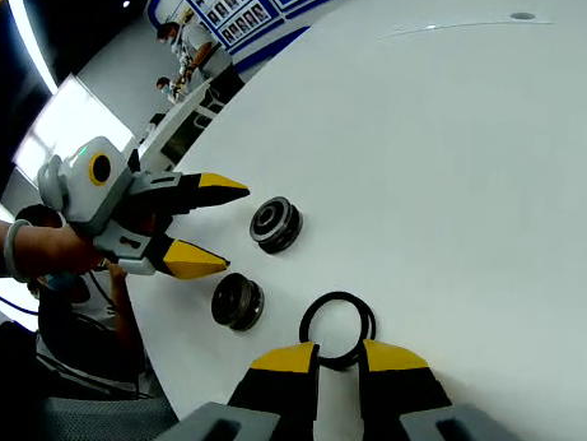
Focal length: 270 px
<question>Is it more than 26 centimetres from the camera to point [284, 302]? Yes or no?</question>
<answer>No</answer>
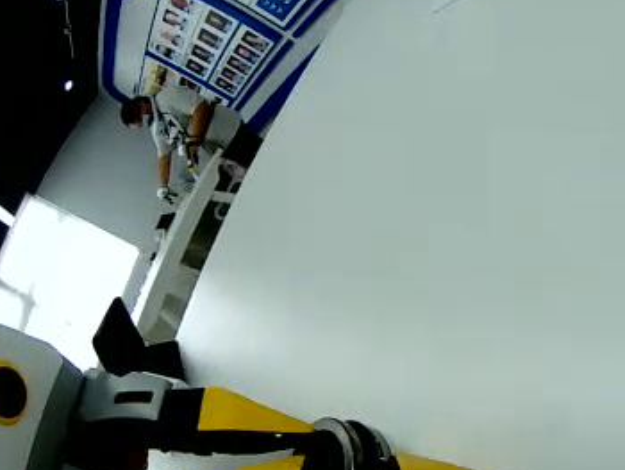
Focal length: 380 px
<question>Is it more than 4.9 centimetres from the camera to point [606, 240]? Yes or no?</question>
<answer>Yes</answer>
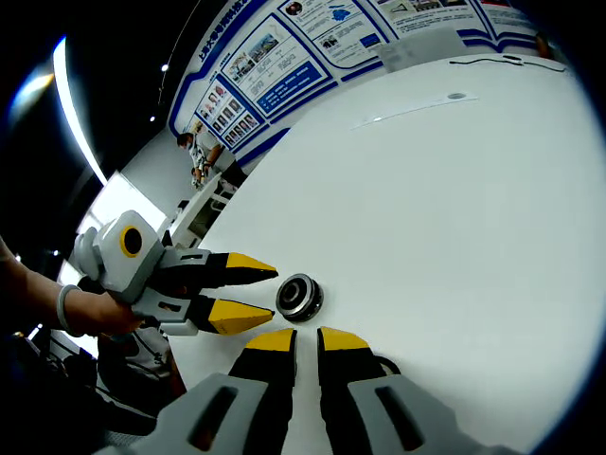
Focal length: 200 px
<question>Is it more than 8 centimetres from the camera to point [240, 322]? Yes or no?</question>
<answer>Yes</answer>
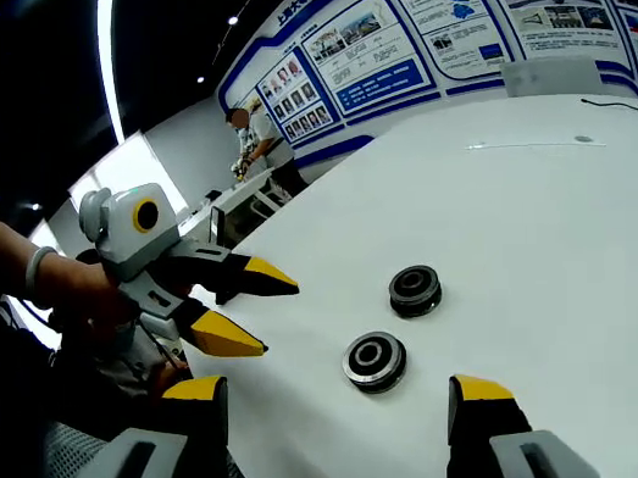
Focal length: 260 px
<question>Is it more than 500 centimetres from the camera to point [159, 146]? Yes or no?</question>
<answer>No</answer>
